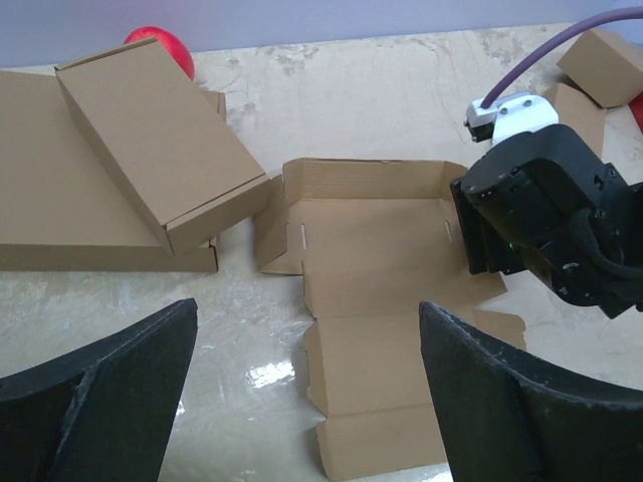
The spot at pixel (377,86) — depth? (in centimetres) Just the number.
55
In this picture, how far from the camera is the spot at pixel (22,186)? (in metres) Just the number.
0.32
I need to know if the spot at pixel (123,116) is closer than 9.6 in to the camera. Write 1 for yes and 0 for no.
0
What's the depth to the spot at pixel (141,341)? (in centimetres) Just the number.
10
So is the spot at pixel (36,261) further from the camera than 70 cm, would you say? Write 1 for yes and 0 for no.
0
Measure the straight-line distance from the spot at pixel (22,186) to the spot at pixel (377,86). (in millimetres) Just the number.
430
